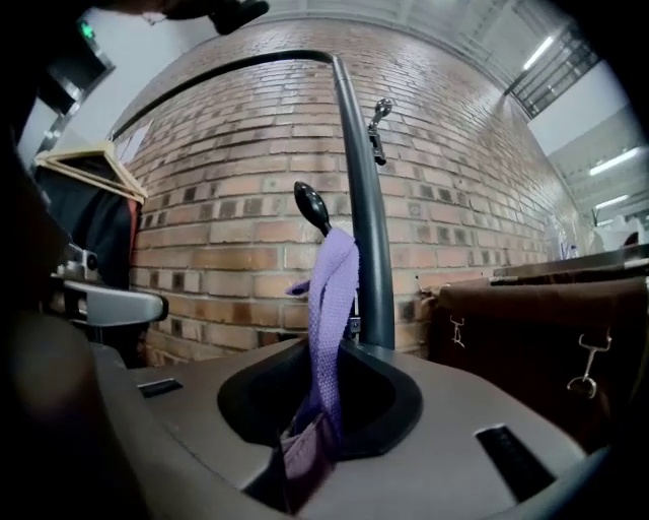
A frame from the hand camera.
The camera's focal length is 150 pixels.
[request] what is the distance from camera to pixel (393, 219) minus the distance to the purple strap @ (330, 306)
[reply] 26.0 cm.
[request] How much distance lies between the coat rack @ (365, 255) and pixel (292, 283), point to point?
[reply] Looks like 24.5 cm.
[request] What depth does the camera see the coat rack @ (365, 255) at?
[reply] Depth: 10.9 cm.
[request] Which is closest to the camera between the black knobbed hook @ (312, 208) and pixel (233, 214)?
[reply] Should be the black knobbed hook @ (312, 208).
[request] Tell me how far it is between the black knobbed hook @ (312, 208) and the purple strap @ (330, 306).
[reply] roughly 7.4 cm
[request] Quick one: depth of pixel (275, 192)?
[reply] Approximately 34.8 cm.
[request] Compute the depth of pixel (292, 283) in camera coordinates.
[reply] 32.5 cm from the camera.
